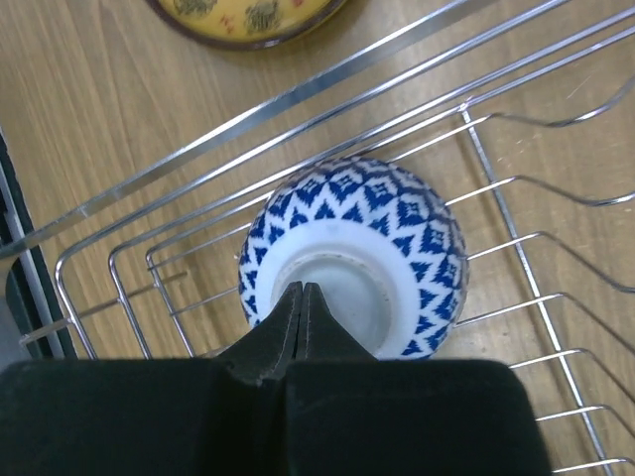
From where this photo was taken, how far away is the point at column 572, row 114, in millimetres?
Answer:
199 mm.
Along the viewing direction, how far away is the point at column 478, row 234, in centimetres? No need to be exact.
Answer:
22 cm.
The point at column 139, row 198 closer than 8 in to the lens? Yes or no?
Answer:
No.
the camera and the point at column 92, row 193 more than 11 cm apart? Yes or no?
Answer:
Yes.
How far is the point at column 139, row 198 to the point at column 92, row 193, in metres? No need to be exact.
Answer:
0.04 m.
